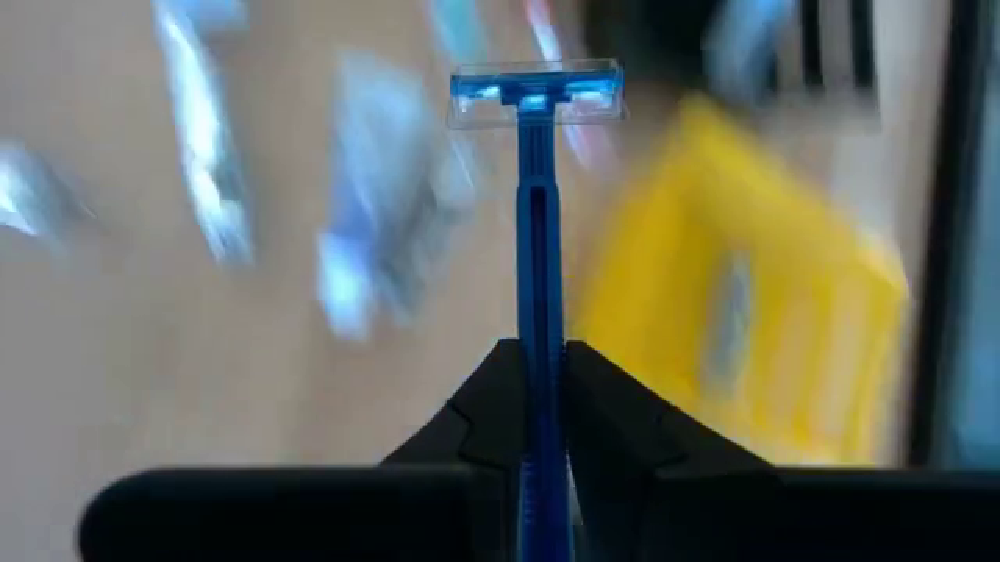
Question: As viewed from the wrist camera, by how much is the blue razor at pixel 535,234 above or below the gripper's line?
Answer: 29 mm up in the tool frame.

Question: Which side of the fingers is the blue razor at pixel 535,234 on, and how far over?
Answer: Something like 3 mm to the left.

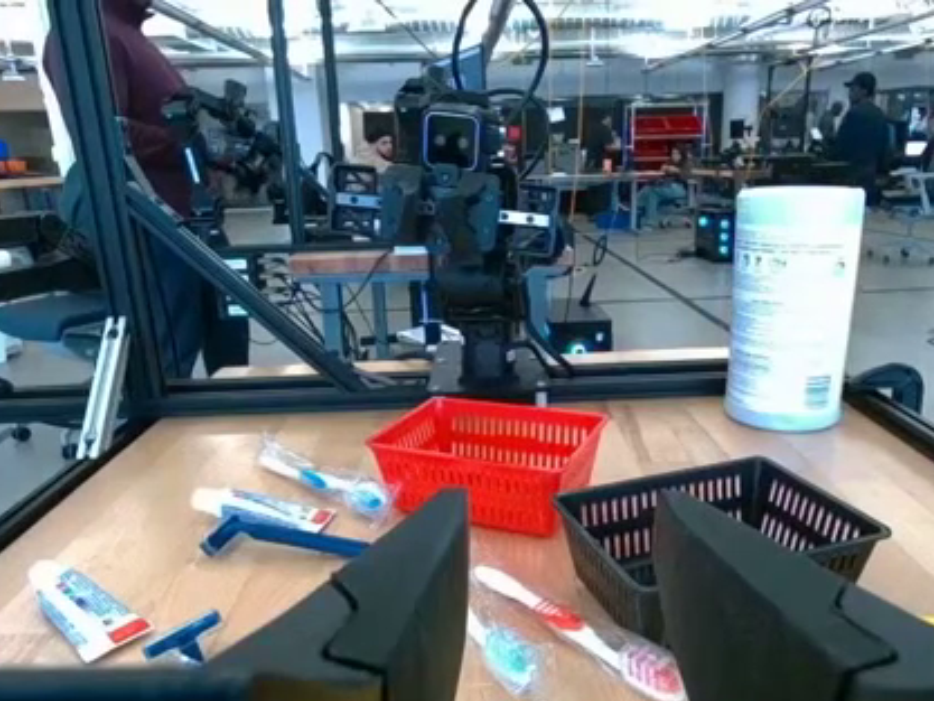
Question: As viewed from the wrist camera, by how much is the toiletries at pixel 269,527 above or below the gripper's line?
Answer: 201 mm down in the tool frame.

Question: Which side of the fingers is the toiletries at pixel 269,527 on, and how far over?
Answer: Something like 169 mm to the left.

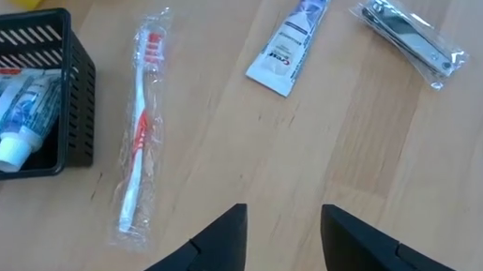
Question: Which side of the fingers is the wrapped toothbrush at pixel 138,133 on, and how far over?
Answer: Something like 100 mm to the left.

